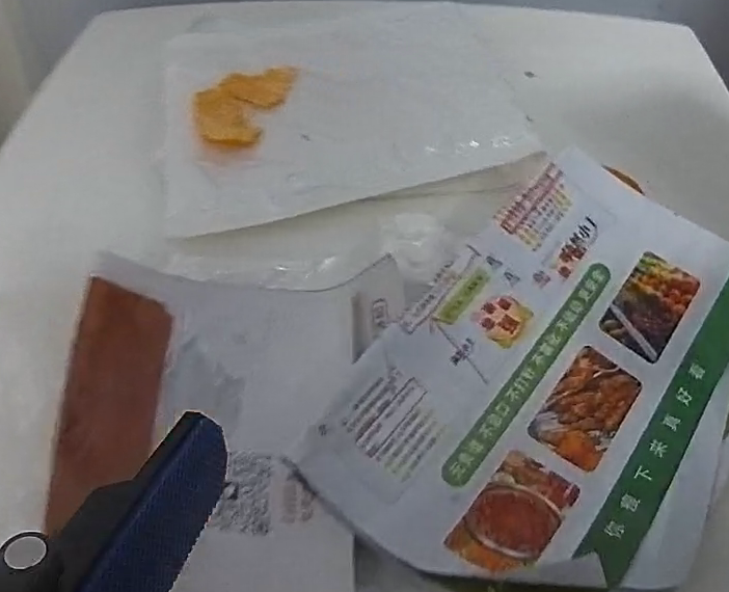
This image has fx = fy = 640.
Prompt: If you measured straight from the brown-edged card at (114, 380) to the small white table at (2, 288) with a ruler, what would you get? Tell me briefly.
Response: About 83 millimetres, straight-line.

Prompt: So how far away from us is point (423, 468) in this picture? Tell me briefly.
Response: Somewhere near 166 millimetres.

Prompt: Taking depth into account, what's the distance between the printed food flyer at (542, 380) and point (423, 468)? Tell me briefly.
Response: Estimated: 45 millimetres.

